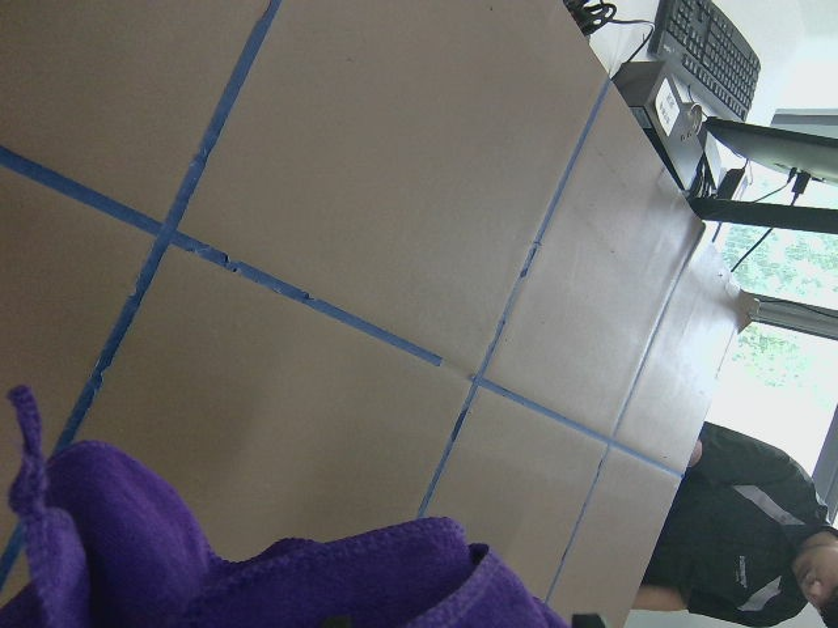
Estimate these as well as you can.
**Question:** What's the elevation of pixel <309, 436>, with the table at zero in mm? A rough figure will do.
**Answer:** 0 mm

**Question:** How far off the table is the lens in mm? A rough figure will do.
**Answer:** 415 mm

